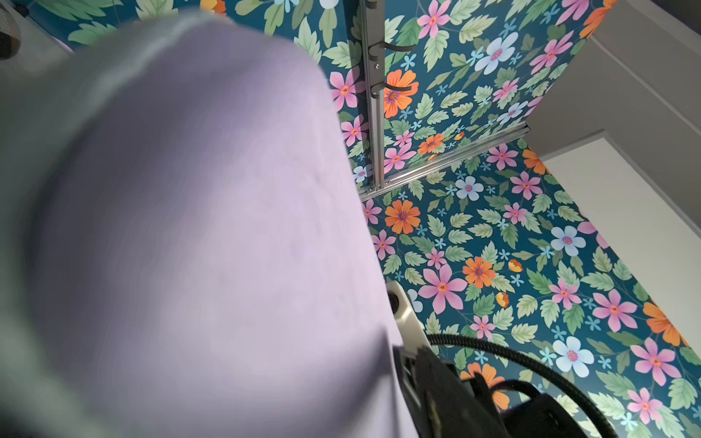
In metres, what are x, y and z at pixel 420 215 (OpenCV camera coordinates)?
(0.280, -0.017, 0.837)

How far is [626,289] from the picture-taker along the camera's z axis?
67.3 cm

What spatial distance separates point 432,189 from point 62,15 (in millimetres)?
873

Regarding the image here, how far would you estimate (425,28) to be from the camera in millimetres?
433

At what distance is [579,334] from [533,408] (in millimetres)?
722

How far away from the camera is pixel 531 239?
0.753 metres

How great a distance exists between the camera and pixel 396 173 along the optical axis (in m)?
0.861

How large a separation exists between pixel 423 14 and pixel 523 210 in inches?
25.90

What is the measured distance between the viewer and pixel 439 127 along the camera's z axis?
704 millimetres

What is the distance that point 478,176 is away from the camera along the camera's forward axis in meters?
0.847

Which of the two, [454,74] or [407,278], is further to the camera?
[407,278]

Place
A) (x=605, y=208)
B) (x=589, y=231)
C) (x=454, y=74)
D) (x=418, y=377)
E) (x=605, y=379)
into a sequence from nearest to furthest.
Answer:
(x=418, y=377)
(x=454, y=74)
(x=605, y=379)
(x=589, y=231)
(x=605, y=208)

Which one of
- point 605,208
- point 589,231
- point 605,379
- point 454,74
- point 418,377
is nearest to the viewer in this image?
point 418,377

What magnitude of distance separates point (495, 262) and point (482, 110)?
426 millimetres

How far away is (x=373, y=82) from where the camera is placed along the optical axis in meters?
0.458

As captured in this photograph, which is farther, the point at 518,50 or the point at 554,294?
the point at 554,294

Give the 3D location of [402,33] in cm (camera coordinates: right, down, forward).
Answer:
(11.1, -30.8, 42.7)

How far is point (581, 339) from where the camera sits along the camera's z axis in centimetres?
65.4

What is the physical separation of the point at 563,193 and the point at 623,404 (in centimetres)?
53.6

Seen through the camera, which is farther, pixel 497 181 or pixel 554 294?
pixel 497 181

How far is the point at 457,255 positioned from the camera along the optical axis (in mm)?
775

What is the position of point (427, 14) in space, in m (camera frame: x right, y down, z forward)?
(0.150, -0.327, 0.412)

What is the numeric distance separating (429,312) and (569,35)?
724 millimetres
